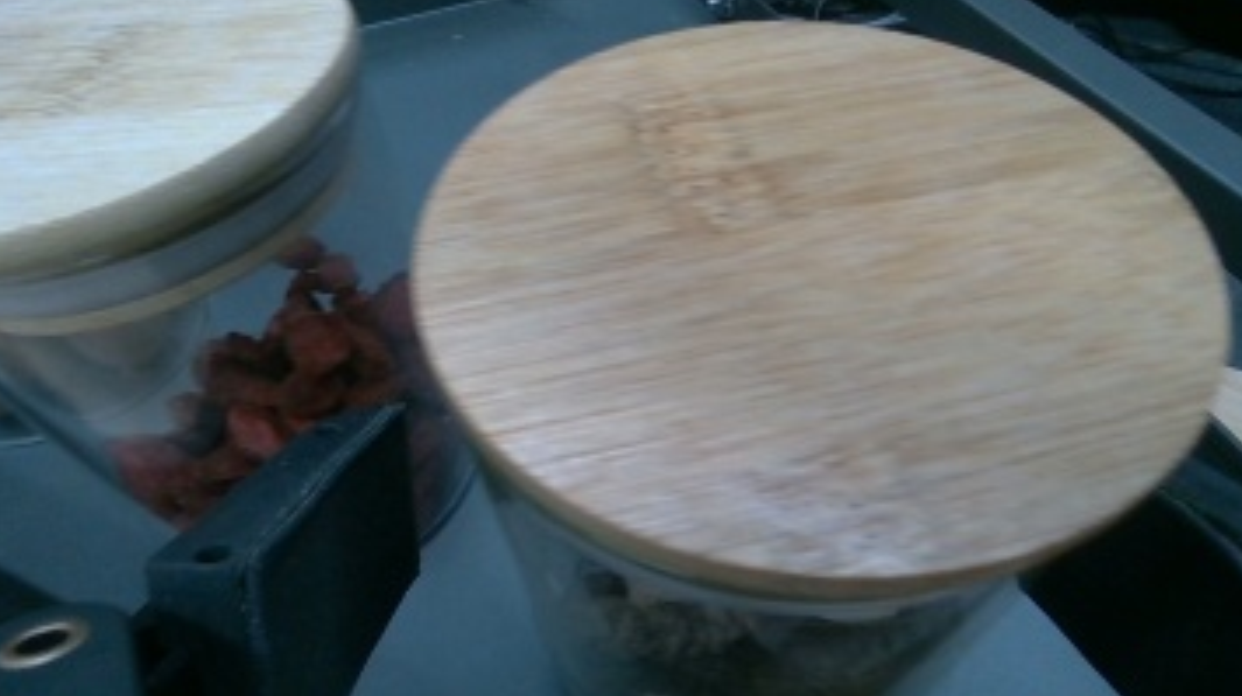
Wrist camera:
Operator: How wide does the round wooden lid located at (816,278) measure? (in metres) Answer in JSON.
Robot: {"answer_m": 0.063}
